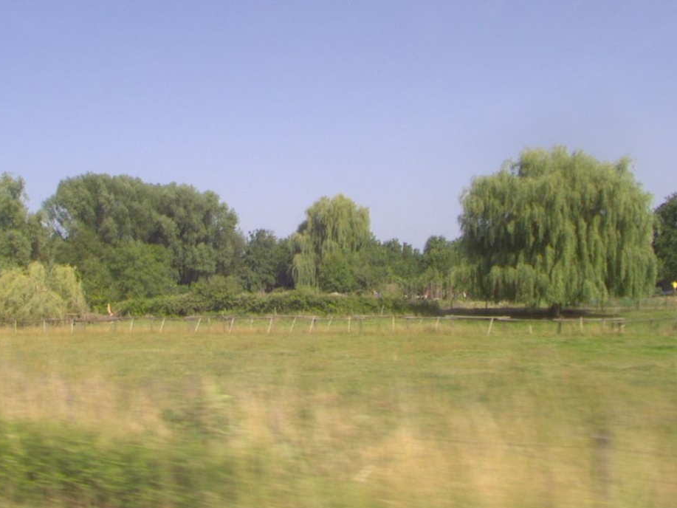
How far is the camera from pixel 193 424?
619 centimetres

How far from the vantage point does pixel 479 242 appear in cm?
6340

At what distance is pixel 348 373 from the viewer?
2625 cm

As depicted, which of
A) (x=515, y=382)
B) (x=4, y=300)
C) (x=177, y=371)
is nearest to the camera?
(x=515, y=382)

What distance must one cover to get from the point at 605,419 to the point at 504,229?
144ft

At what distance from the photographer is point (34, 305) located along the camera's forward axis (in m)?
64.6

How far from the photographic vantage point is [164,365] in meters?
29.5

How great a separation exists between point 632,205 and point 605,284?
19.4ft

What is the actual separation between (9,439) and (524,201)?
180ft

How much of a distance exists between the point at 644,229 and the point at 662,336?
1517 centimetres

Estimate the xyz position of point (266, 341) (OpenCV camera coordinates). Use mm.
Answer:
(-4234, 4965, 42322)

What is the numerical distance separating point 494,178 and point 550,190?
204 inches

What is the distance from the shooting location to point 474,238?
64.1 m

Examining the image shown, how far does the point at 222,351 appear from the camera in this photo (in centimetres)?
3660

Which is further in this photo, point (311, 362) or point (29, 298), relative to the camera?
point (29, 298)

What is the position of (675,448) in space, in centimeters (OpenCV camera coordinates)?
(593, 336, 1357)

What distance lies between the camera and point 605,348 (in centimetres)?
3921

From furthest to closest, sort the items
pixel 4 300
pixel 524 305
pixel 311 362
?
pixel 4 300 → pixel 524 305 → pixel 311 362

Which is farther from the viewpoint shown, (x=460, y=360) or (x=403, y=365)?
(x=460, y=360)

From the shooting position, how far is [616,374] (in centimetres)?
2611

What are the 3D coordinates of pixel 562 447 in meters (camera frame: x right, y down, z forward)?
(3.90, 3.29, 13.16)

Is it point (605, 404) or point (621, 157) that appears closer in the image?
point (605, 404)

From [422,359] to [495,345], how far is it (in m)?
7.92
